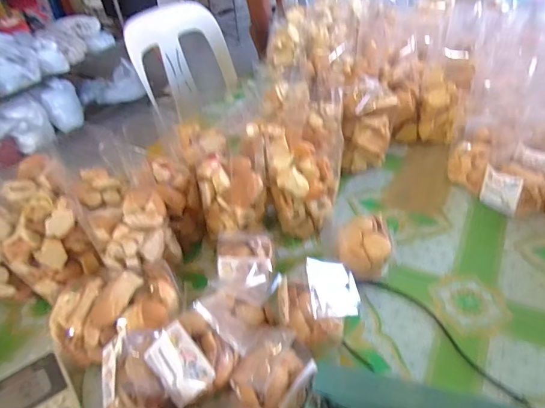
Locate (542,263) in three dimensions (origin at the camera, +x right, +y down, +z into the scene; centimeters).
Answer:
(41.8, 9.2, 59.5)

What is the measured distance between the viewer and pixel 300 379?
16.64 inches

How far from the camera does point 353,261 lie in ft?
1.823

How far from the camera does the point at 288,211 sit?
0.618 metres

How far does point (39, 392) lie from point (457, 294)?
577 millimetres

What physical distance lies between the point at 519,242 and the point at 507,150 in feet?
0.592

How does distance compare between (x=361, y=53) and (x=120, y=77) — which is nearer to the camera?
(x=361, y=53)

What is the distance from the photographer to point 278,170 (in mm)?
612

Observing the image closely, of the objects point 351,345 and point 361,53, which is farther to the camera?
point 361,53

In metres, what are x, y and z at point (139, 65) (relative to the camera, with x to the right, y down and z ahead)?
(-0.411, -0.427, 1.185)

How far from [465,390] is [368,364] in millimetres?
117

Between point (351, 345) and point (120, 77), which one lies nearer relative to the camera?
point (351, 345)

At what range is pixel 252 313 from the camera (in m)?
0.493

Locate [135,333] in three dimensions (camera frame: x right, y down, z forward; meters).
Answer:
(-0.165, 0.157, 0.464)

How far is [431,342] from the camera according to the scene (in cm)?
51.5

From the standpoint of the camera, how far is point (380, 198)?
2.423ft

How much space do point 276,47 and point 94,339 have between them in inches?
33.01

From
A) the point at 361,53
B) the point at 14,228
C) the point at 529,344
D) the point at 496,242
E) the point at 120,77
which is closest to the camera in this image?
the point at 529,344

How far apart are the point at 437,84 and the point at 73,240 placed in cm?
81.8

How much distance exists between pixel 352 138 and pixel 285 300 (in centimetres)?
38.6

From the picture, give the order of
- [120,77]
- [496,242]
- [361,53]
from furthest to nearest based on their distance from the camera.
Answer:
[120,77]
[361,53]
[496,242]

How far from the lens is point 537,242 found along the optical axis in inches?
24.68

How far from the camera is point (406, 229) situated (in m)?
0.674
